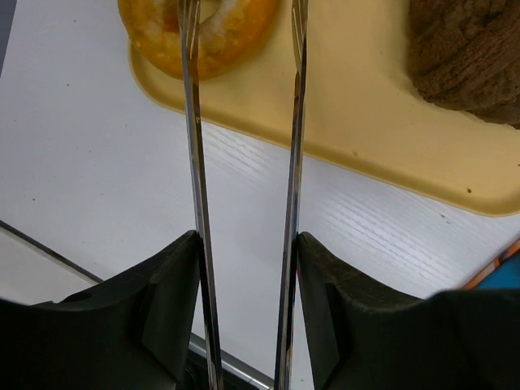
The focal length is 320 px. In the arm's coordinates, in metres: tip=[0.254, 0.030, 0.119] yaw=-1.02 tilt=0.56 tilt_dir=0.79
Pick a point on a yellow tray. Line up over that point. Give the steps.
Yellow tray: at (369, 125)
Going straight down, the gripper lands at: (274, 173)
Error right in the image ≈ 0.067 m
Error up in the image ≈ 0.039 m
Image right, in the arm's axes = (cos(yaw), sin(yaw)) = (cos(-1.02), sin(-1.02)) = (0.523, -0.852)
Image up, in the arm's axes = (-sin(yaw), cos(yaw)) = (0.852, 0.523)
Move = error right × image right + error up × image up = 0.067 × (0.523, -0.852) + 0.039 × (0.852, 0.523) = (0.068, -0.037) m
Target = tip + move = (0.254, 0.030) + (0.068, -0.037) = (0.322, -0.007) m
Distance to move = √(0.068² + (-0.037)²) = 0.077 m
Already lined up (within 0.02 m)? 0.077 ≥ 0.02, so no
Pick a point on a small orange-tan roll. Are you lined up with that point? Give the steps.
Small orange-tan roll: at (236, 30)
Going straight down, the gripper lands at: (274, 173)
Error right in the image ≈ -0.019 m
Error up in the image ≈ 0.096 m
Image right, in the arm's axes = (cos(yaw), sin(yaw)) = (cos(-1.02), sin(-1.02)) = (0.523, -0.852)
Image up, in the arm's axes = (-sin(yaw), cos(yaw)) = (0.852, 0.523)
Move = error right × image right + error up × image up = -0.019 × (0.523, -0.852) + 0.096 × (0.852, 0.523) = (0.072, 0.066) m
Target = tip + move = (0.254, 0.030) + (0.072, 0.066) = (0.326, 0.096) m
Distance to move = √(0.072² + 0.066²) = 0.098 m
Lined up (within 0.02 m)? 0.098 ≥ 0.02, so no
